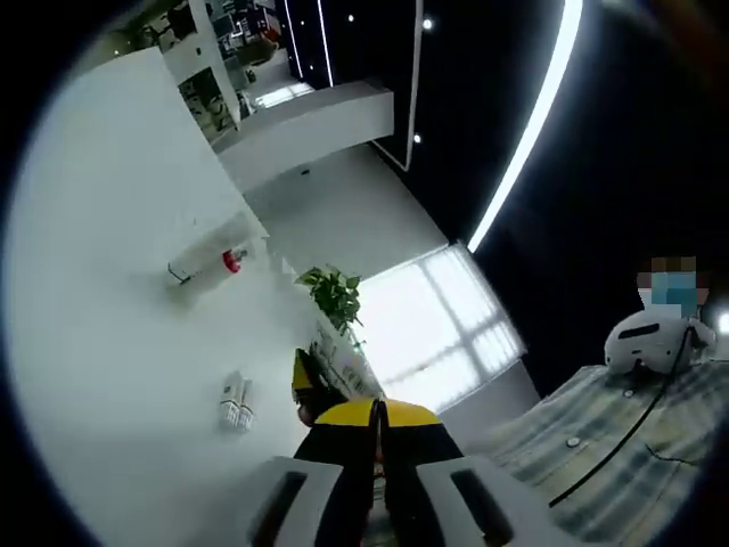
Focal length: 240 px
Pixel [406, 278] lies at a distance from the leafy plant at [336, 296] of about 1.83 m.
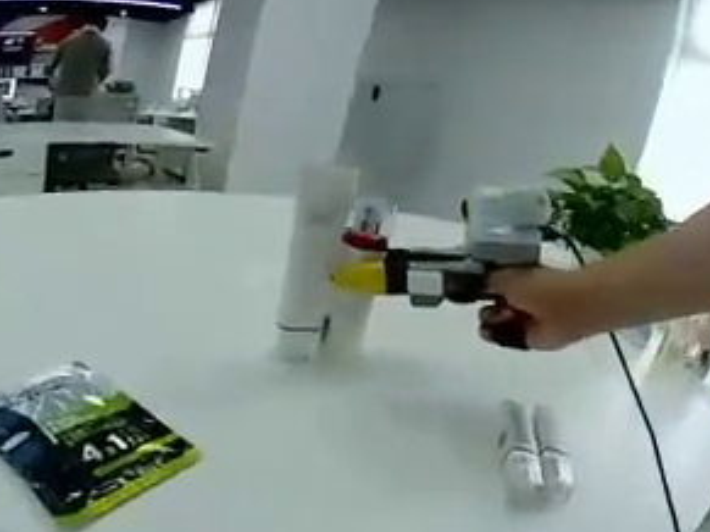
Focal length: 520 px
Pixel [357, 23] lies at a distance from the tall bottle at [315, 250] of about 2.88 m.
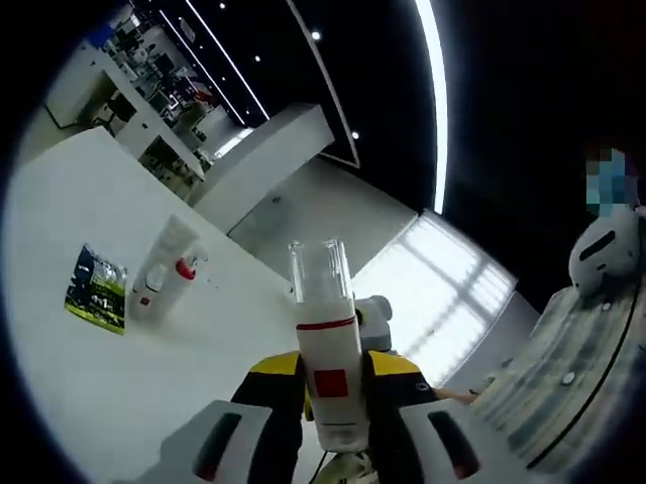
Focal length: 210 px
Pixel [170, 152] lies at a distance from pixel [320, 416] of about 3.36 m.
